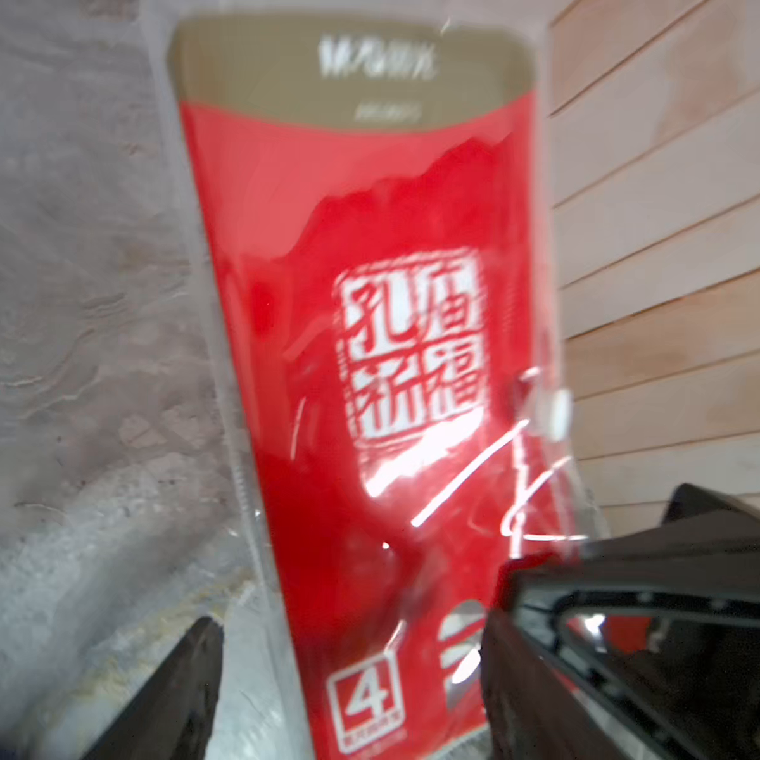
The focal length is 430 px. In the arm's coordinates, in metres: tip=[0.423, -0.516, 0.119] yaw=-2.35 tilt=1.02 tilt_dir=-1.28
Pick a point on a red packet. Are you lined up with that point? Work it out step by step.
Red packet: at (358, 128)
Going straight down, the gripper lands at: (331, 634)
Error right in the picture ≈ -0.025 m (measured in the arm's xy plane; from this camera angle, the point appears right of the landing spot)
Error up in the picture ≈ 0.092 m
Picture right, in the arm's axes = (cos(yaw), sin(yaw)) = (cos(-2.35), sin(-2.35)) = (-0.703, -0.711)
Picture up, in the arm's axes = (-sin(yaw), cos(yaw)) = (0.711, -0.703)
Move = error right × picture right + error up × picture up = -0.025 × (-0.703, -0.711) + 0.092 × (0.711, -0.703) = (0.083, -0.047) m
Goal = tip + move = (0.423, -0.516) + (0.083, -0.047) = (0.506, -0.563) m
Distance to move = √(0.083² + (-0.047)²) = 0.095 m
Lined up (within 0.02 m)? 0.095 ≥ 0.02, so no
